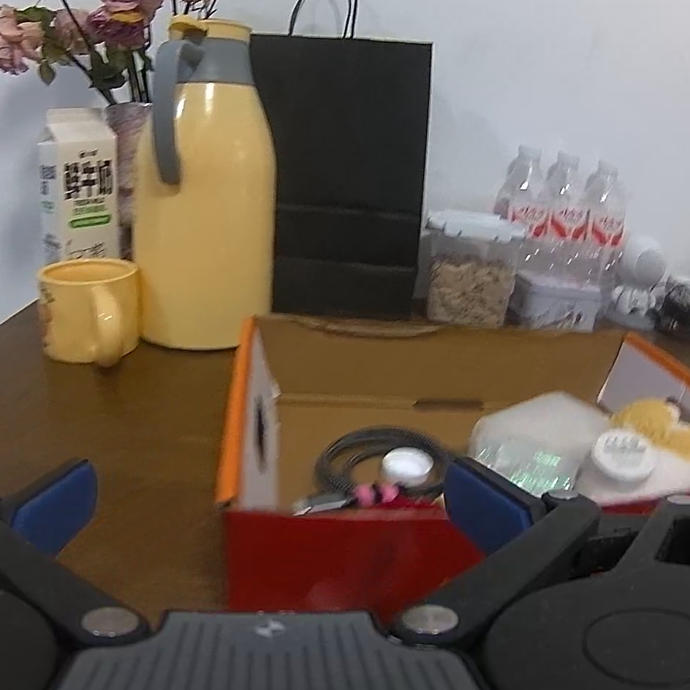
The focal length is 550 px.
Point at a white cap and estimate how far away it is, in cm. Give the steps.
Location: (403, 467)
Edge pixels: (381, 460), (430, 472)
Size in the image = sqrt((430 - 381)^2 + (472 - 460)^2) = 50 px
Actual size ≈ 3.2 cm
Distance = focal length * actual size / size in the image = 550 * 3.2 / 50 = 35.2 cm
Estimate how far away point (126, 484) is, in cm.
31.6
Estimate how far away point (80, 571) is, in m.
0.242
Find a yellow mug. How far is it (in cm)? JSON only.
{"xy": [91, 299], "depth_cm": 45.0}
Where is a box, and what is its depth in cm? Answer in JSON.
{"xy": [310, 381], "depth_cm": 41.8}
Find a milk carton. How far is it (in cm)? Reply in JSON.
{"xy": [78, 148], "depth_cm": 54.4}
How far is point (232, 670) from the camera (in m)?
0.051
